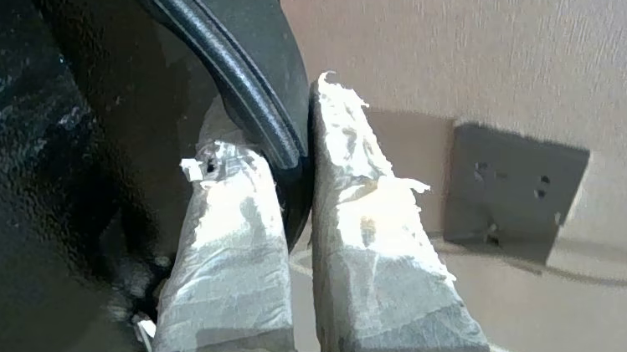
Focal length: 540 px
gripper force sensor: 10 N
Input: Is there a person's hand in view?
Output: No, there's no person's hand in view.
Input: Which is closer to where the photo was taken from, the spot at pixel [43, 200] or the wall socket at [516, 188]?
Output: The spot at pixel [43, 200]
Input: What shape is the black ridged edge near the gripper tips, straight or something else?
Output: Curved, like an arc
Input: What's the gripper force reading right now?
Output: The gripper force reading is 10 N.
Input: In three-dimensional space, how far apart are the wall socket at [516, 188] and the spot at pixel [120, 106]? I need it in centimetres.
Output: 39.6 centimetres
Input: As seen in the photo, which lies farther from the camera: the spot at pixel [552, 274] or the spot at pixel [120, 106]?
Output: The spot at pixel [552, 274]
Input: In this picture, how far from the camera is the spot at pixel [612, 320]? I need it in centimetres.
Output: 54.0 centimetres
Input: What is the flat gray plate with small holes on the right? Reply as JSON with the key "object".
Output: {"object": "wall socket"}
